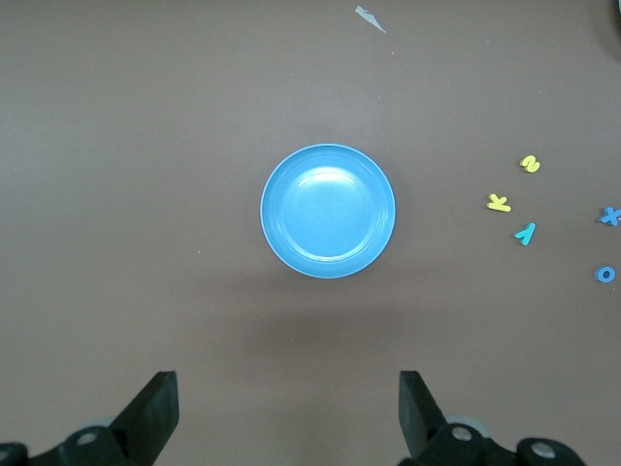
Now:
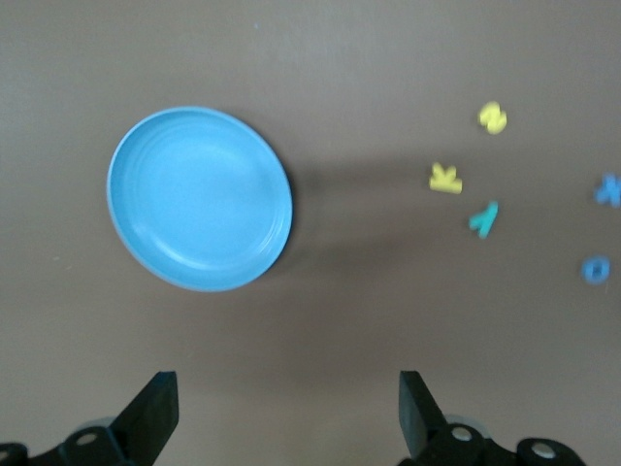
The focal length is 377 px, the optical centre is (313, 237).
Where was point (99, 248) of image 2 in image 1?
[237, 244]
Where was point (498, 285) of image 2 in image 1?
[536, 285]
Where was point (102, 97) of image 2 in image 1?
[264, 135]
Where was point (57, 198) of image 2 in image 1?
[214, 204]
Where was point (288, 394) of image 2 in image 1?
[369, 375]
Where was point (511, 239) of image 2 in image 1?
[544, 249]
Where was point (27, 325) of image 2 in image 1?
[161, 307]
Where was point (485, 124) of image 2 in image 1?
[525, 168]
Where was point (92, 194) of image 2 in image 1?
[241, 202]
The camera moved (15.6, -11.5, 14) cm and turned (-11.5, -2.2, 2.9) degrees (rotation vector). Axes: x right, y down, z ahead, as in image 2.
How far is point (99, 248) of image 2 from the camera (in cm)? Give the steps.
In image 1: (237, 244)
Lens distortion: small
With the camera's turn undone = (237, 244) rotated by (11.5, 2.2, -2.9) degrees = (249, 171)
Parallax in x = 249 - 99 = 150 px
Pixels from centre = 249 - 313 = -64 px
Depth = (focal length × move right - pixels from centre × move ahead) / parallax = (377 × 15.6 - (-64) × 14) / 150 = (5881.2 - (-896)) / 150 = 6777.2 / 150 = 45.2 cm
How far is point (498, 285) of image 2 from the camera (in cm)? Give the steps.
In image 1: (536, 285)
Lens distortion: small
With the camera's turn undone = (536, 285) rotated by (11.5, 2.2, -2.9) degrees = (556, 197)
Parallax in y = 197 - 285 = -88 px
Pixels from centre = 197 - 237 = -40 px
Depth = (focal length × move down - pixels from centre × move ahead) / parallax = (377 × (-11.5) - (-40) × 14) / (-88) = (-4335.5 - (-560)) / (-88) = -3775.5 / (-88) = 42.9 cm
